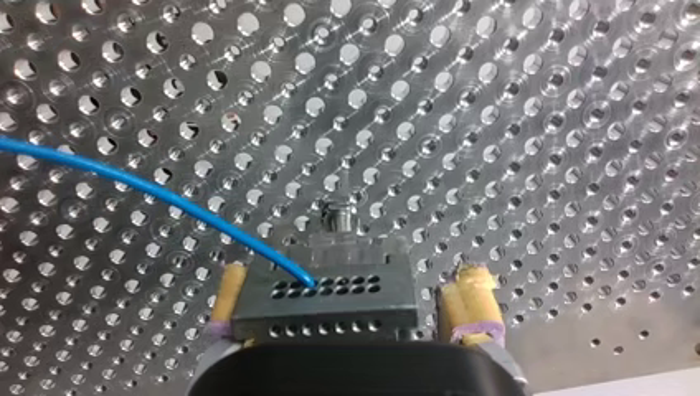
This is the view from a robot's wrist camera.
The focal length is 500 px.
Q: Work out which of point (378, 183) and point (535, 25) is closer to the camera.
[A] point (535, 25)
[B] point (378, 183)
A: A
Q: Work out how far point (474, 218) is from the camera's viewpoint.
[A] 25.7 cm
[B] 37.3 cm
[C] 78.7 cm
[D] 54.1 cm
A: A
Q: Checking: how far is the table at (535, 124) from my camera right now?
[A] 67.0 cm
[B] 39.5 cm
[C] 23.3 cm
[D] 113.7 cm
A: C
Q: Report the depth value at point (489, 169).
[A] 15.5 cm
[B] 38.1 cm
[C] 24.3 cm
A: C
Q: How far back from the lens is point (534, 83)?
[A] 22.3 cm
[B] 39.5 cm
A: A
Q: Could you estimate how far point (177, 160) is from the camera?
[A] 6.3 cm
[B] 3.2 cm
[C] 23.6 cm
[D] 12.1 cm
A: C
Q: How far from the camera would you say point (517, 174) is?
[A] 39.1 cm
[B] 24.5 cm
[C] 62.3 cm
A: B
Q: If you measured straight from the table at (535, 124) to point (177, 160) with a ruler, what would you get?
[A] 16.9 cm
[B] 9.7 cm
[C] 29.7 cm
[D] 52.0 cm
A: A
